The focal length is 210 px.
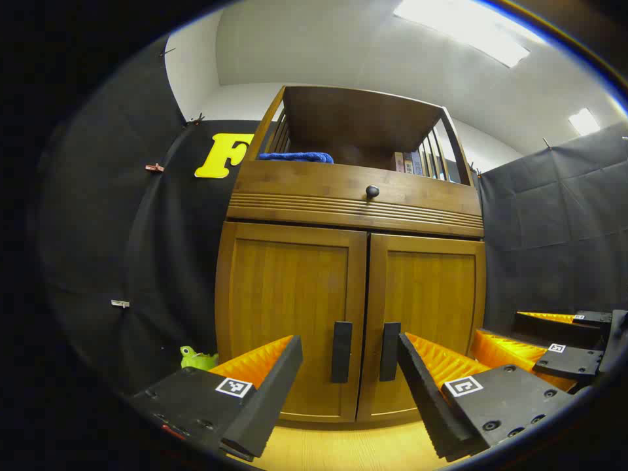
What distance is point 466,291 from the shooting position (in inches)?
13.84

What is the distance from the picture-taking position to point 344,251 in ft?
1.23

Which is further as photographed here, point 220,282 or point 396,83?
point 396,83

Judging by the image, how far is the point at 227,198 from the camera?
2.764ft

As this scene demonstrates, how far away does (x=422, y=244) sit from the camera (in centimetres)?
37.4

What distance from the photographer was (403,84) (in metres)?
1.39

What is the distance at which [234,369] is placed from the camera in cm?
9.0

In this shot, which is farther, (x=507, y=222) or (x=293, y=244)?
(x=507, y=222)

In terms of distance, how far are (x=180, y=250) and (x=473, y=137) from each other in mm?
2610

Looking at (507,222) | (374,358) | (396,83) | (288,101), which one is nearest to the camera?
(374,358)

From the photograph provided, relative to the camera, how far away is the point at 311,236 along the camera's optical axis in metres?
0.38

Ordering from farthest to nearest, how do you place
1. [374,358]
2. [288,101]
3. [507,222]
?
[507,222] → [288,101] → [374,358]

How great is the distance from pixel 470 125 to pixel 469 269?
2382mm

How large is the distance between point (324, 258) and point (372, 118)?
668 mm

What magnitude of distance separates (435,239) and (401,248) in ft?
0.27

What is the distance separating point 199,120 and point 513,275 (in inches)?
80.44

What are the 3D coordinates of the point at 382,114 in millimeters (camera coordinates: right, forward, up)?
(238, 641, 529)

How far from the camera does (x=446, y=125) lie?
1.758 ft

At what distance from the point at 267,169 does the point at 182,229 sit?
60.6cm

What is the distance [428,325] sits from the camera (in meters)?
0.34

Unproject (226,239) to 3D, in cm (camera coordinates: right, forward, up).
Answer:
(-17.0, 37.9, -0.7)

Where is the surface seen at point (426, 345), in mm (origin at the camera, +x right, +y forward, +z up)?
(72, 108, -85)

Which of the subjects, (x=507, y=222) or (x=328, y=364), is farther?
(x=507, y=222)
